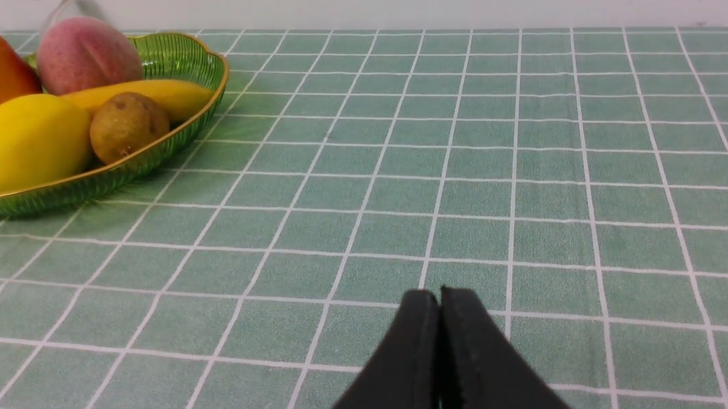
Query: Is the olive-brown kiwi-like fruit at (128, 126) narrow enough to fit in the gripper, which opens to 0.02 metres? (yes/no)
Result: no
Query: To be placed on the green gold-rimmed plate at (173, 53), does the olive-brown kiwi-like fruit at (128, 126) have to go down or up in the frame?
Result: up
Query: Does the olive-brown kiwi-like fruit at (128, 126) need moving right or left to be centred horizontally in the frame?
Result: right
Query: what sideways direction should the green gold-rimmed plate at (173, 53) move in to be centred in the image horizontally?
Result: right
